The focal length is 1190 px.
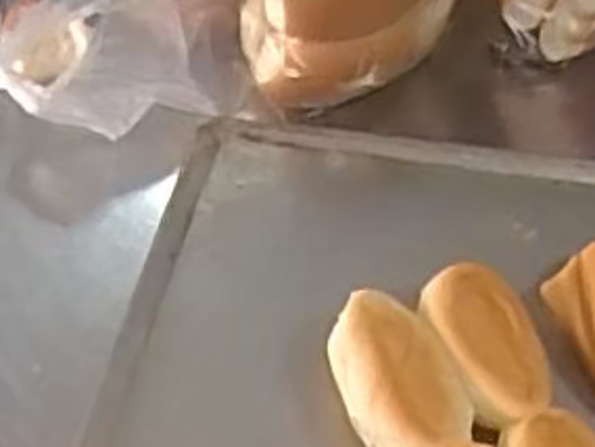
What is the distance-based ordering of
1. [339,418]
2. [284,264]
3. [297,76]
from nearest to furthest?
[339,418], [284,264], [297,76]

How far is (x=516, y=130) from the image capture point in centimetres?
68.1

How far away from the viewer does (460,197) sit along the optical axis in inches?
23.24

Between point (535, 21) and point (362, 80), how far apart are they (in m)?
0.098

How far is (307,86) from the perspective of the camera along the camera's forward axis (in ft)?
2.039

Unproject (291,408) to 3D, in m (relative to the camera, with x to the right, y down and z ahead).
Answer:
(-0.003, 0.080, 0.515)

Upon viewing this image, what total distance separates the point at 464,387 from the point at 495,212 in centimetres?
12.8

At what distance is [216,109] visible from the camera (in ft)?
2.120

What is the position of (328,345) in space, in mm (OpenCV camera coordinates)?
(13, 51, 500)

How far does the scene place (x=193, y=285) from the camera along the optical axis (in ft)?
1.822

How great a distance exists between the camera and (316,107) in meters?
0.631

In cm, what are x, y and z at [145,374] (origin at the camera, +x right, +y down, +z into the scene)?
(-6.8, 6.8, 52.8)

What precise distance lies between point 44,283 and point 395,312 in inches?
7.04

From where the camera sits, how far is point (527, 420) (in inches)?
18.67

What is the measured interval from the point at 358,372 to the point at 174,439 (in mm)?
88

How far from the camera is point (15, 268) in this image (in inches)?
23.03

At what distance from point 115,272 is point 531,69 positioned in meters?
0.258

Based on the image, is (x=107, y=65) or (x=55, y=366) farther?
(x=107, y=65)

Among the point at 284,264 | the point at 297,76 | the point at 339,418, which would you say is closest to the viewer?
the point at 339,418

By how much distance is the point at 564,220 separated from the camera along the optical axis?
1.892 ft

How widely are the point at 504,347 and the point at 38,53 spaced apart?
32.1cm

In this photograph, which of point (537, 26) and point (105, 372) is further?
point (537, 26)

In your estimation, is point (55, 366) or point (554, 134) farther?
point (554, 134)
